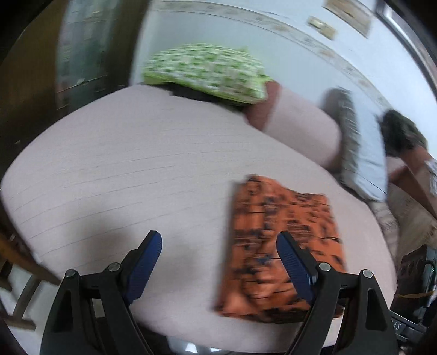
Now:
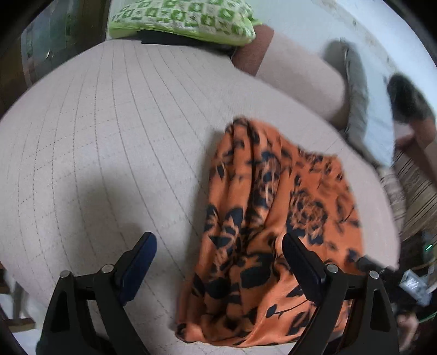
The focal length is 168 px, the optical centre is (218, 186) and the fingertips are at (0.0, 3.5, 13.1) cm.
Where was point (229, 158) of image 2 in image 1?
[248, 202]
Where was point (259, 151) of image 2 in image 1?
[265, 196]
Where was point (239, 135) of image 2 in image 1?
[252, 188]
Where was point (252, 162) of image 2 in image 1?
[260, 204]
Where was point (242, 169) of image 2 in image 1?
[254, 208]
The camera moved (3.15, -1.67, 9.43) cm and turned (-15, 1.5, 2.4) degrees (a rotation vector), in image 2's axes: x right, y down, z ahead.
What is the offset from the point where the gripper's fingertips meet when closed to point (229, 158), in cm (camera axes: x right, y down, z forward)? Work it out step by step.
Match in image 1: (248, 202)
Lens distortion: too large to triangulate
Depth ~ 19.1 cm
Right of the camera = (x - centre x) * depth / focal length = (229 - 218) * 19.1 / 168 = 1.3 cm
Down from the camera = (y - centre y) * depth / focal length = (158 - 186) * 19.1 / 168 = -3.2 cm
Offset = (right, down, depth) - fingertips = (1.3, -3.2, 19.1) - (0.0, 3.5, 13.1) = (1.3, -6.7, 6.0) cm
Between the fingers? no
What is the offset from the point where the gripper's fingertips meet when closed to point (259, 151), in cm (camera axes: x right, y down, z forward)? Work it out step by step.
Match in image 1: (265, 196)
Lens distortion: small
Without the rotation = (265, 196) rotated by (15, -1.5, -2.4) degrees = (261, 150)
Parallax in x = 261 - 259 = 2 px, too small to triangulate
Depth ~ 17.6 cm
Right of the camera ~ 4.5 cm
Down from the camera ~ -3.8 cm
Offset = (right, down, depth) - fingertips = (4.5, -3.8, 17.6) - (0.0, 3.5, 13.1) = (4.5, -7.3, 4.5) cm
Between the fingers? no
